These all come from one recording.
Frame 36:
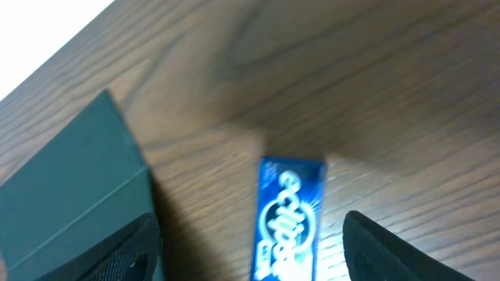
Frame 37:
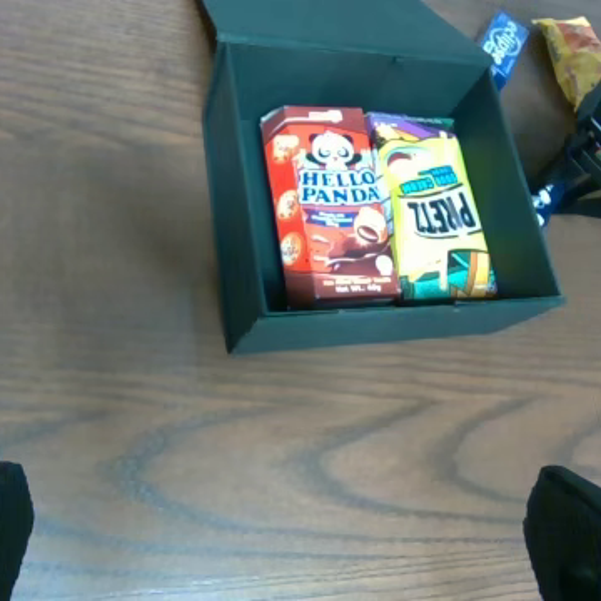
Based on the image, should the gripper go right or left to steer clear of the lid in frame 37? left
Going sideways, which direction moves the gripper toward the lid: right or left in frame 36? left
